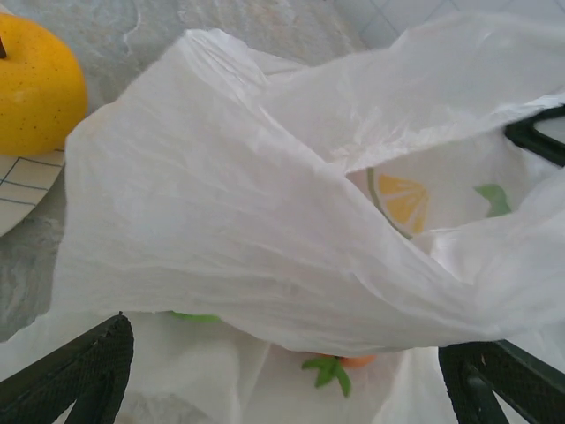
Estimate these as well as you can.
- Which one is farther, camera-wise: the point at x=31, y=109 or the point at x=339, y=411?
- the point at x=339, y=411
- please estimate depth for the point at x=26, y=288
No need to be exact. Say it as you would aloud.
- two hundred four millimetres
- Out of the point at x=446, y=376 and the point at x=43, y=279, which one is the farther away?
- the point at x=43, y=279
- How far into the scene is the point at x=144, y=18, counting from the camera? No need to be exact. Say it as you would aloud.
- three hundred forty-three millimetres
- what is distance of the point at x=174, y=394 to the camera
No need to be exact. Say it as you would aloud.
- two hundred nineteen millimetres
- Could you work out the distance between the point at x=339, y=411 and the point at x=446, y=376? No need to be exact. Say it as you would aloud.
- two hundred eight millimetres
